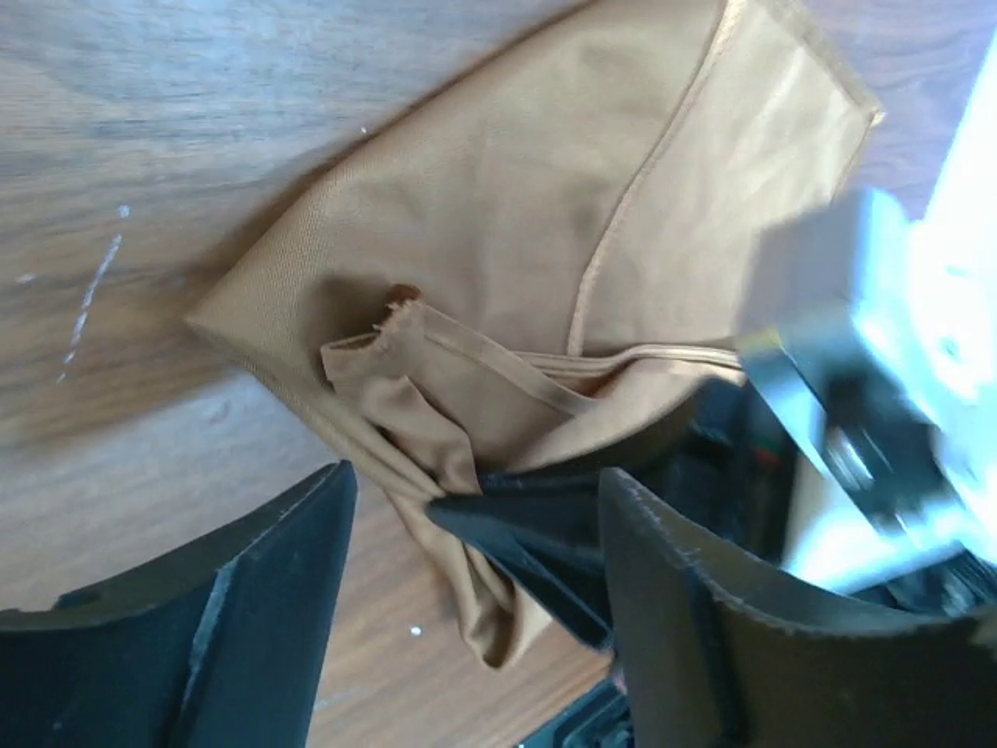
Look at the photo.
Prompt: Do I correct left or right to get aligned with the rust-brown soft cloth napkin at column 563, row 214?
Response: right

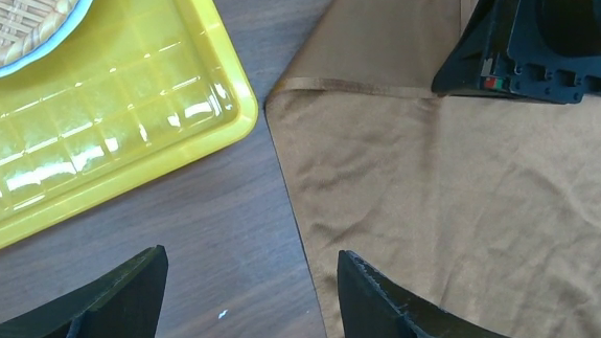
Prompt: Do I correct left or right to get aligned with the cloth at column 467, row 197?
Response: right

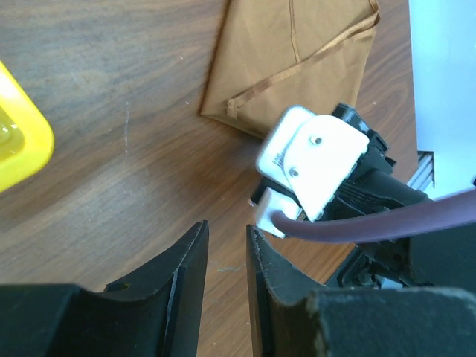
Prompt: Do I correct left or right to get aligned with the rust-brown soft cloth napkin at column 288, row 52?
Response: right

